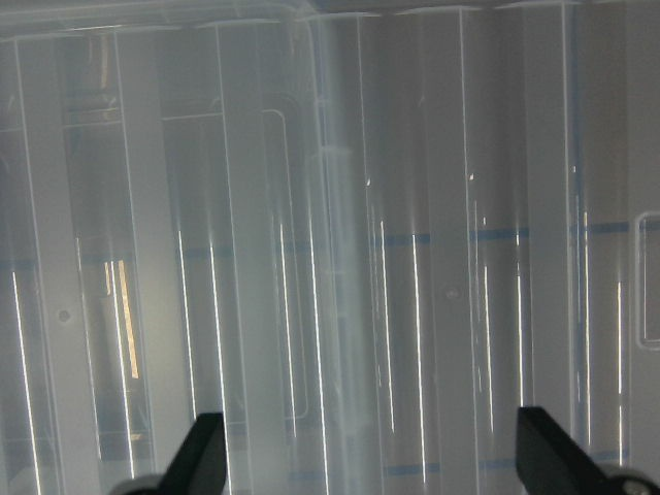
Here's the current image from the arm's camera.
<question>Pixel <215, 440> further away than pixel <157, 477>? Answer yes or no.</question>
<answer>No.</answer>
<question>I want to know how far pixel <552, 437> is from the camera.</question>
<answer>12.7 cm.</answer>
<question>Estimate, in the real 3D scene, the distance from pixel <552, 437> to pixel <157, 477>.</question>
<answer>30.6 cm.</answer>
